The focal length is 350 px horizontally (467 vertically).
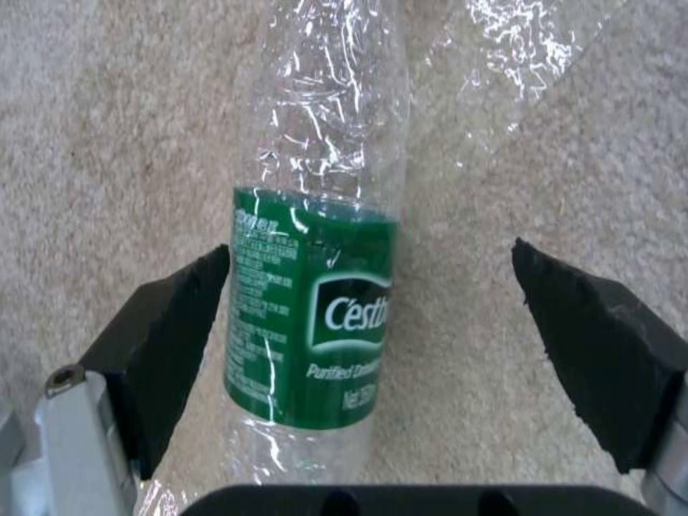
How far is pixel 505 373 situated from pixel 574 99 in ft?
0.253

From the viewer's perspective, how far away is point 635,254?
0.116 meters

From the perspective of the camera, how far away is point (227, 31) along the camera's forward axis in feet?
0.524

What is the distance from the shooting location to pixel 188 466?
20.3 cm

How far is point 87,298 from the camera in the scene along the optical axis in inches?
8.53

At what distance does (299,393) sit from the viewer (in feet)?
0.369

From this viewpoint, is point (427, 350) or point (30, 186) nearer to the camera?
point (427, 350)

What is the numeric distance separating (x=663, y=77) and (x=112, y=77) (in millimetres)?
239

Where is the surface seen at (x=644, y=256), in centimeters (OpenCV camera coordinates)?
(9.9, 0.0, 11.6)

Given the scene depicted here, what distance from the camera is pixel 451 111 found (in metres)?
0.131

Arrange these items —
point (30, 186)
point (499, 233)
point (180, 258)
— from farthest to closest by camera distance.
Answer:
point (30, 186) > point (180, 258) > point (499, 233)

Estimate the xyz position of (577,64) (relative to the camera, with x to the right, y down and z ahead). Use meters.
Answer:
(0.077, -0.048, 0.116)

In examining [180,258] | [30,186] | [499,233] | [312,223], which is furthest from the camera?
[30,186]

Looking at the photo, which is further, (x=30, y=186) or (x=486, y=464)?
(x=30, y=186)

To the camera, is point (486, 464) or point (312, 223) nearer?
point (312, 223)

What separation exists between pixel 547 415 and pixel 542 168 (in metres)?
0.069

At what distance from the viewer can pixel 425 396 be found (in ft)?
0.485

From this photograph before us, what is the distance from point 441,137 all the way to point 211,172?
110mm

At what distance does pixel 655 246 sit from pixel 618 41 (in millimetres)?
51

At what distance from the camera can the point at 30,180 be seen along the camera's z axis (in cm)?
22.2

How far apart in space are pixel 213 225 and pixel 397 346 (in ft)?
0.331

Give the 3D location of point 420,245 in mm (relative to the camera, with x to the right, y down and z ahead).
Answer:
(30, -4, 141)

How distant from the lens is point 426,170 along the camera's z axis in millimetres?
136
